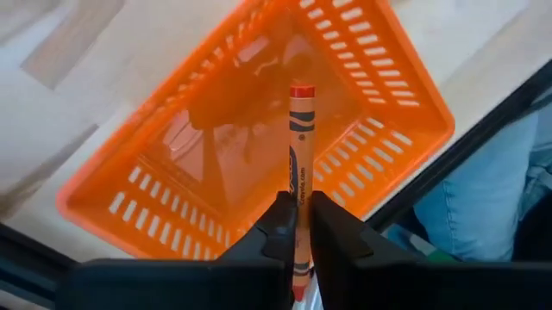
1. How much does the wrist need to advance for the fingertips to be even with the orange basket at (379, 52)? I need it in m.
0.045 metres
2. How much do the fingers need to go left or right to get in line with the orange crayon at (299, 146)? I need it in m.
Left 0.003 metres
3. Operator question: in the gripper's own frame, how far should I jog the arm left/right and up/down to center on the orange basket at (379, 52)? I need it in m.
Right 0.038 metres, up 0.057 metres
